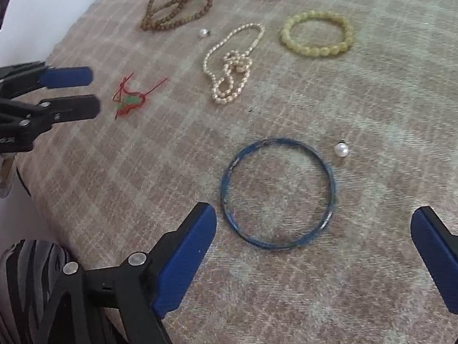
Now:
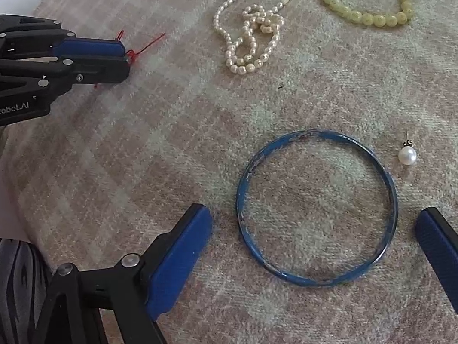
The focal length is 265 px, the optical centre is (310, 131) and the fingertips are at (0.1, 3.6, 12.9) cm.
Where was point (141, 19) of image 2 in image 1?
[147, 65]
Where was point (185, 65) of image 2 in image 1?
[184, 100]
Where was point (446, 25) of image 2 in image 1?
[382, 45]
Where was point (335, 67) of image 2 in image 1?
[289, 92]
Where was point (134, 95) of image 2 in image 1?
[147, 124]
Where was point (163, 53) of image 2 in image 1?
[166, 92]
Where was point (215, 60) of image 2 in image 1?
[205, 95]
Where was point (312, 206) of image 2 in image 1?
[272, 190]
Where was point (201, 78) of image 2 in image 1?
[196, 109]
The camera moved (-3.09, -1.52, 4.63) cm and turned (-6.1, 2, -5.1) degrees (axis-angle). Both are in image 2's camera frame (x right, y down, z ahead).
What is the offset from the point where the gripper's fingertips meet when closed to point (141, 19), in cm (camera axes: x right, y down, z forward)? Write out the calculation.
Same point in image 1: (147, 65)
Lens distortion: too large to triangulate
Estimated depth ≈ 16.3 cm
Right of the camera ≈ -13.4 cm
Down from the camera ≈ -8.8 cm
Offset = (right, down, depth) − fingertips = (-13.4, -8.8, 16.3) − (0.1, 3.6, 12.9) = (-13.5, -12.4, 3.4) cm
Would the fingertips close on that exact spot? no
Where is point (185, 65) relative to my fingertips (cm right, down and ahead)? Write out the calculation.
Same point in image 1: (184, 100)
Lens distortion: too large to triangulate
Estimated depth ≈ 14.2 cm
Right of the camera ≈ -7.5 cm
Down from the camera ≈ -4.0 cm
Offset = (right, down, depth) − fingertips = (-7.5, -4.0, 14.2) − (0.1, 3.6, 12.9) = (-7.6, -7.6, 1.3) cm
Would the fingertips close on that exact spot? no
